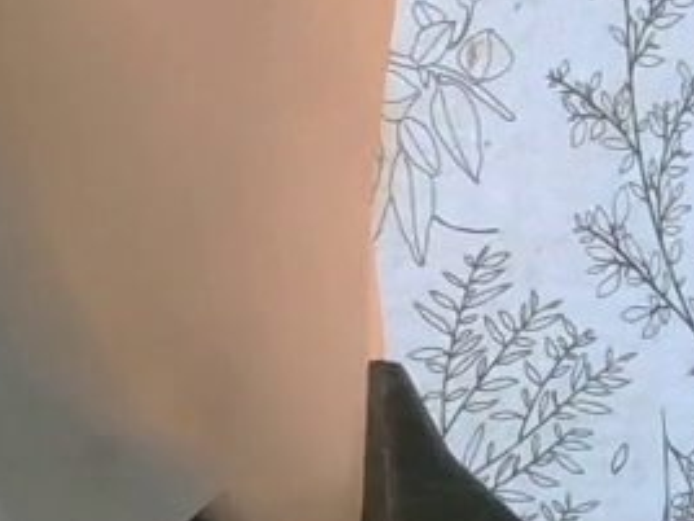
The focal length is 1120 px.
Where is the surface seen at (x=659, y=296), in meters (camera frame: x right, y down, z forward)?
(0.057, 0.007, 0.203)

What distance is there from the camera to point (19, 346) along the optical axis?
0.178 metres

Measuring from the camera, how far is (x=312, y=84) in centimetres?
18.3

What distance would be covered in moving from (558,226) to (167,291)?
2.75 inches

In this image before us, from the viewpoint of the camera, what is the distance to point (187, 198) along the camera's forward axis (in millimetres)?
176

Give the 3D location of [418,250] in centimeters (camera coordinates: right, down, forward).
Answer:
(1.2, -0.2, 19.3)

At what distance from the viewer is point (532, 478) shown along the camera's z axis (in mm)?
201

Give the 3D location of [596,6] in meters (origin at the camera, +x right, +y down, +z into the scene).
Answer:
(0.044, -0.045, 0.195)

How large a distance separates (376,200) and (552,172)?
0.032 meters

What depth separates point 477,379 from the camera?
0.197m

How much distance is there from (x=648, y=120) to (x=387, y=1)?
0.173 ft

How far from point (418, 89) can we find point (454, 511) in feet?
0.359

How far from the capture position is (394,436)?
11.3 cm

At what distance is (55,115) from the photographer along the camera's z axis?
6.81 inches

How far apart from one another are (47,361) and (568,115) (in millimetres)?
98

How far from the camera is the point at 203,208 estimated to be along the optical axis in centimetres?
17.6

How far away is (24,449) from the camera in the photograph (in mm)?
180
